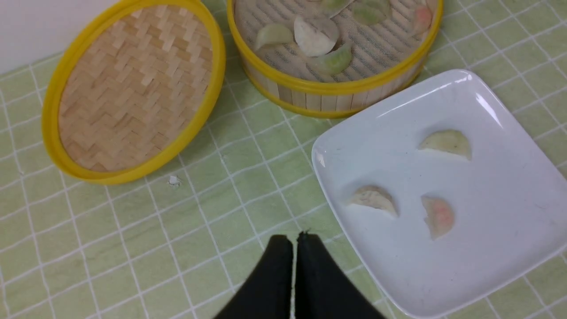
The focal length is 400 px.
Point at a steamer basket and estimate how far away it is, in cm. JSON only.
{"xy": [317, 95], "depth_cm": 45.5}
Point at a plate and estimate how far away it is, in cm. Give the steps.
Position in the image: (502, 189)
Edges: (393, 95), (500, 287)
Size in the image = √((500 − 393)² + (287 − 95)²) = 220 px
True size ≈ 23.8 cm
Depth = focal length × true size ÷ size in the image = 400 × 23.8 ÷ 220 = 43.3 cm
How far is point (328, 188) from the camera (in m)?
0.454
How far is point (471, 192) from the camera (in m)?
0.452
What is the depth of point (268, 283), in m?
0.086
